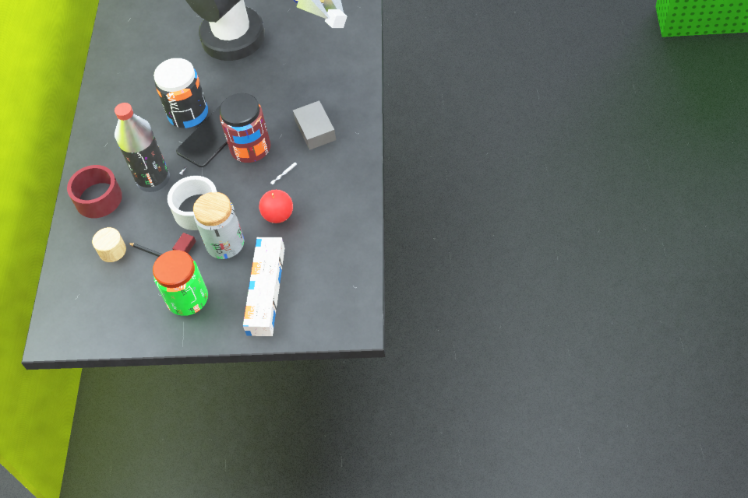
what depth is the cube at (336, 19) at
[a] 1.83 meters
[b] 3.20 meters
[a]
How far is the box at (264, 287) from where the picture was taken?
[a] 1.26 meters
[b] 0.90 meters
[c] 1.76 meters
[c]
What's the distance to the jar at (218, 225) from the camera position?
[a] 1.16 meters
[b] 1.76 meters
[b]
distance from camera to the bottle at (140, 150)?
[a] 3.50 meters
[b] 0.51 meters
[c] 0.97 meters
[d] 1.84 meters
[d]
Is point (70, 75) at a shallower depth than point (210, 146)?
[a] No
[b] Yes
[a]
